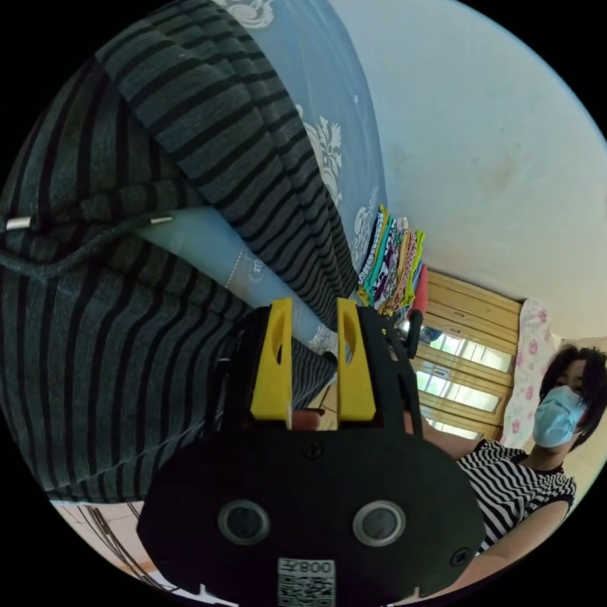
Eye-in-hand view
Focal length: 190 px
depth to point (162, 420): 5.5 inches.
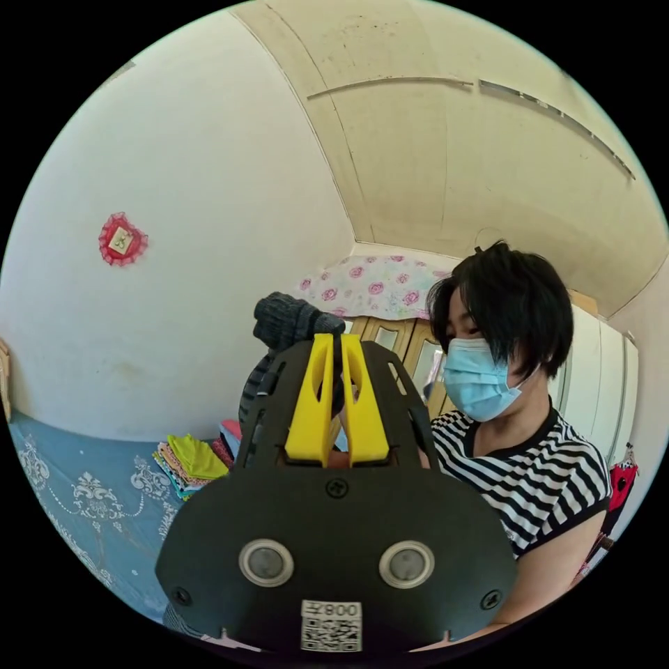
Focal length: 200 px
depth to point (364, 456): 2.4 inches.
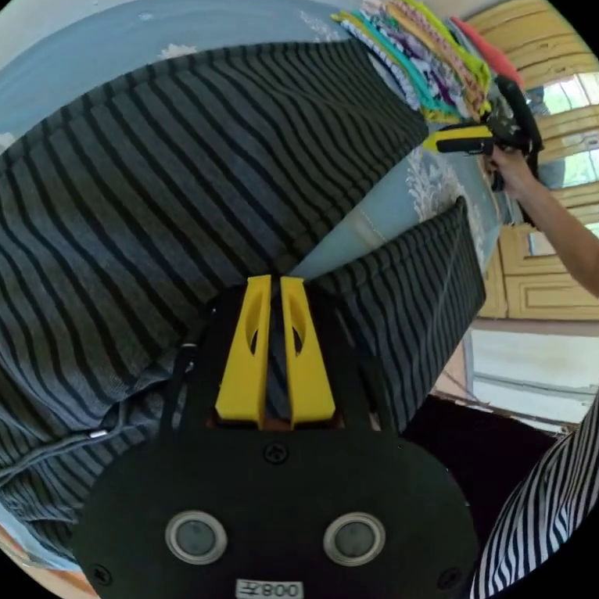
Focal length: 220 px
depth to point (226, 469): 1.7 inches.
